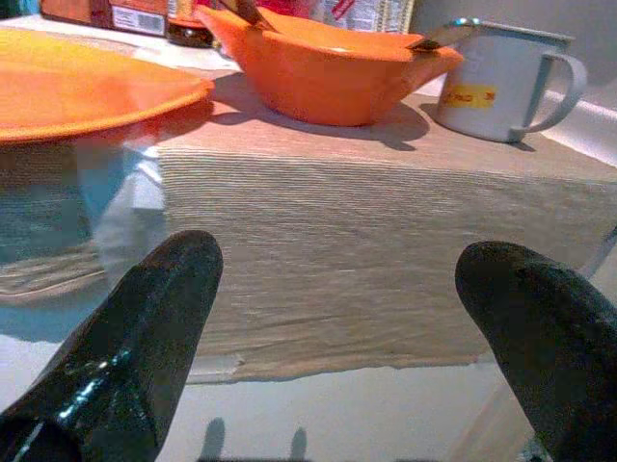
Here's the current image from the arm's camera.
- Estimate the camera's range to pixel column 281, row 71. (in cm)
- 23.2 cm.
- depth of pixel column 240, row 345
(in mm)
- 293 mm.
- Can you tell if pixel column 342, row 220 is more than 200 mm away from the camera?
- Yes.
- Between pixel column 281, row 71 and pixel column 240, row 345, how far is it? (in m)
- 0.194 m.
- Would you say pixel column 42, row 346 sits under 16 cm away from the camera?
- No.
